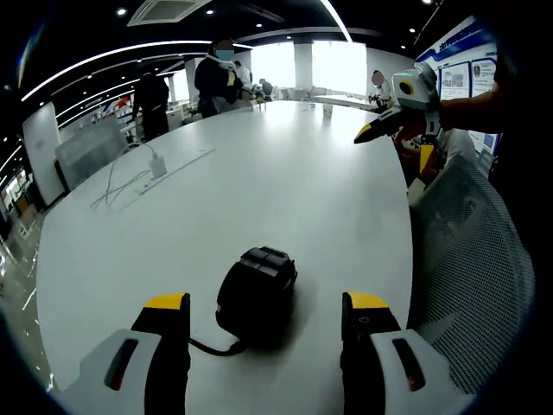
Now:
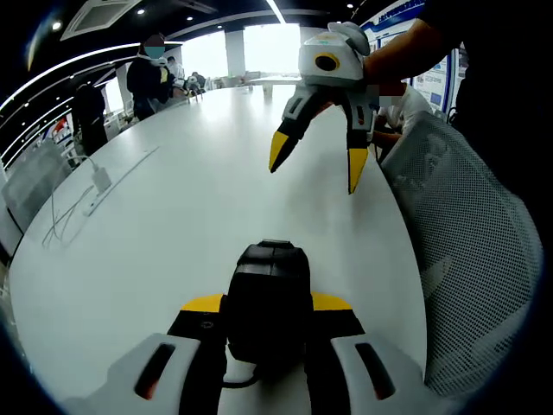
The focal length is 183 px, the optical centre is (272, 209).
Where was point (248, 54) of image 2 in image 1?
[315, 69]
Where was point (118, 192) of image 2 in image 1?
[172, 181]
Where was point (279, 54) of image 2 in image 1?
[346, 73]
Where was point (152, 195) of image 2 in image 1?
[202, 191]
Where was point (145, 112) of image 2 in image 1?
[209, 111]
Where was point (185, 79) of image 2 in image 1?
[252, 85]
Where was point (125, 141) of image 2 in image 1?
[187, 135]
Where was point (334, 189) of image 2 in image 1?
[360, 220]
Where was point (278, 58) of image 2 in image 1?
[345, 77]
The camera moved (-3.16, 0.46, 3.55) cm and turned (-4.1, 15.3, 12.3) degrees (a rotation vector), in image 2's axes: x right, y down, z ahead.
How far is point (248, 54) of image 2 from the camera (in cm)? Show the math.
In image 1: (315, 69)
Lens distortion: too large to triangulate
Depth: about 405.1 cm
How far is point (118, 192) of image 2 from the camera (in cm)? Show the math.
In image 1: (172, 181)
Lens distortion: too large to triangulate
Depth: about 29.2 cm
